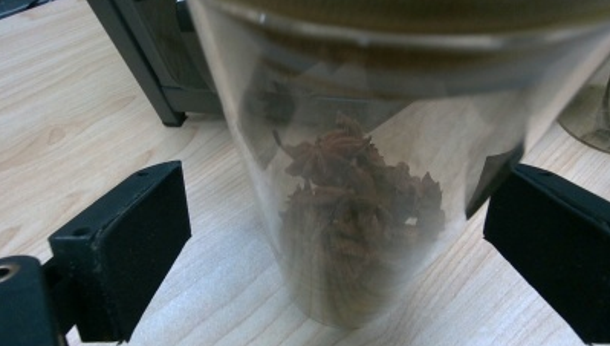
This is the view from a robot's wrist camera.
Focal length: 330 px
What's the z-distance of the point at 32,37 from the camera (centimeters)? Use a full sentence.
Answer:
In this image, the depth of the point at 32,37 is roughly 29.8 cm.
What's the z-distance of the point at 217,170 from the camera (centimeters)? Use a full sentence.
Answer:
In this image, the depth of the point at 217,170 is roughly 20.7 cm.
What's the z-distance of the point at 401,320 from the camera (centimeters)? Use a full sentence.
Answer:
In this image, the depth of the point at 401,320 is roughly 15.5 cm.
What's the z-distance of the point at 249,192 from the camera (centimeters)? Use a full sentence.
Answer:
In this image, the depth of the point at 249,192 is roughly 19.7 cm.
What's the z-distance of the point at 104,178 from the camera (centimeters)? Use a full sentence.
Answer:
In this image, the depth of the point at 104,178 is roughly 20.8 cm.
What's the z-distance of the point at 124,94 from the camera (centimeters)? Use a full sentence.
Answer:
In this image, the depth of the point at 124,94 is roughly 25.0 cm.
